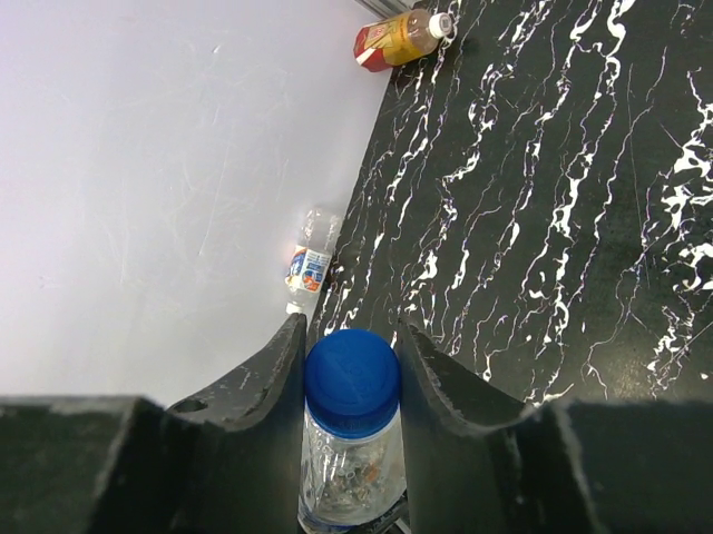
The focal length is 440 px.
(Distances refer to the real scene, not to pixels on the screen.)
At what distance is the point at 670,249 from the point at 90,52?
0.696 metres

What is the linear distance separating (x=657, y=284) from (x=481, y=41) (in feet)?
1.342

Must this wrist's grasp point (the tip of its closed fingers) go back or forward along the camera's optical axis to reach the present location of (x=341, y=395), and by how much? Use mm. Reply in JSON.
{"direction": "back", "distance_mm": 23}

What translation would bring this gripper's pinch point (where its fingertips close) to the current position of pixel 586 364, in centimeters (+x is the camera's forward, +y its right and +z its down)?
(27.0, 22.0, 7.0)

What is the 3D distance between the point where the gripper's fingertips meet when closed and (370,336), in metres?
0.014

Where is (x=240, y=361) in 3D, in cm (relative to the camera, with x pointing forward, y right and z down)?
(80.3, -22.3, 16.5)

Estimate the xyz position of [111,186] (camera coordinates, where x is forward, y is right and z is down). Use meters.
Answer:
(0.611, -0.352, -0.121)

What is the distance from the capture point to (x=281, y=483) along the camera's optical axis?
93 millimetres

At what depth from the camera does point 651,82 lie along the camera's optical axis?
42.0 centimetres

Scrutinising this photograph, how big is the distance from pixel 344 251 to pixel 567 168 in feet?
1.292

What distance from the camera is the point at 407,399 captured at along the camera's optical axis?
0.396ft

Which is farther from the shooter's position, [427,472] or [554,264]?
[554,264]

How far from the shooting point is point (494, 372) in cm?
49.5

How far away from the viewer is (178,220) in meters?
0.673

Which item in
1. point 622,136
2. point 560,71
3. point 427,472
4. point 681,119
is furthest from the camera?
point 560,71

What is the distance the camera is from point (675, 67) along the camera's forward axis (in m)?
0.406

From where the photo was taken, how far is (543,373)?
0.450 meters

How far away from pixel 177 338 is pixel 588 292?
0.616 m

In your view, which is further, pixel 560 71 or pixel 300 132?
pixel 300 132

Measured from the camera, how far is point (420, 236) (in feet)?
2.055

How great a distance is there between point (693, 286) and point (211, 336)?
67.6cm

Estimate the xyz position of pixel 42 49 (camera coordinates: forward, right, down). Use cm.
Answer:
(52.9, -38.9, -27.2)

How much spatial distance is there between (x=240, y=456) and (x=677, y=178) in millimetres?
457

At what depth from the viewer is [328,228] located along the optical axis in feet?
2.545

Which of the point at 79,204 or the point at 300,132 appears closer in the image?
the point at 79,204

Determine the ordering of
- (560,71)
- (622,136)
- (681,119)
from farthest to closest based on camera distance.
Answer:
(560,71)
(622,136)
(681,119)

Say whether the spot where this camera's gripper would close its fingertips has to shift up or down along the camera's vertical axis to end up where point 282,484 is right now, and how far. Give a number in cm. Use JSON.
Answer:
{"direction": "down", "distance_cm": 2.7}
